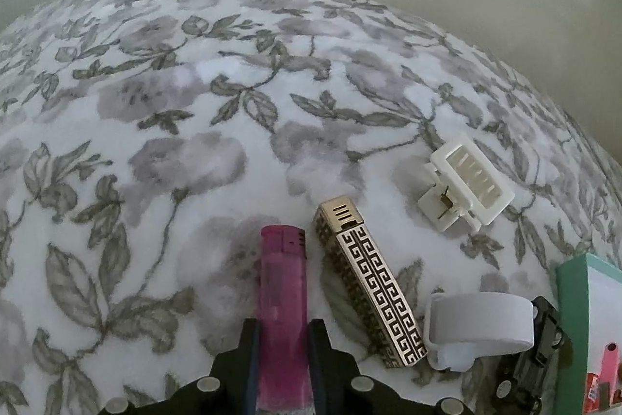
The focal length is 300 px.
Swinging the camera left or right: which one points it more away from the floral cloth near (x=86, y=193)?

right

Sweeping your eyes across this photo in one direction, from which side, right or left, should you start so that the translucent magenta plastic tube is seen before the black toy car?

left

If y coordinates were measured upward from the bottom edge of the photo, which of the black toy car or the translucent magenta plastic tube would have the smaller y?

the black toy car

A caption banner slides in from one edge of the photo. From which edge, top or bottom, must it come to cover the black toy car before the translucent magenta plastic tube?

bottom

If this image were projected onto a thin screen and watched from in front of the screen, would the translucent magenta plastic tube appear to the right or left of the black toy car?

left

